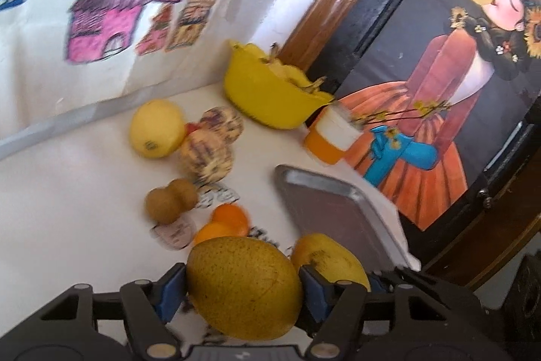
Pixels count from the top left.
Tell me how wide the yellow fruit located at [244, 285] is.
A: 38mm
B: 87mm
C: 25mm
D: 57mm

D

